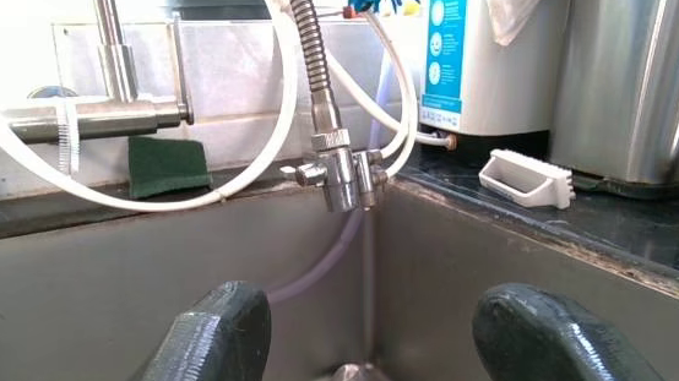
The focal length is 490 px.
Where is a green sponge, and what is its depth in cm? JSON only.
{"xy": [162, 165], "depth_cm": 40.2}
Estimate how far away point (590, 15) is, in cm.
34.7
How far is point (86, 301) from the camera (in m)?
0.373
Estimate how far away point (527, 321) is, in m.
0.085
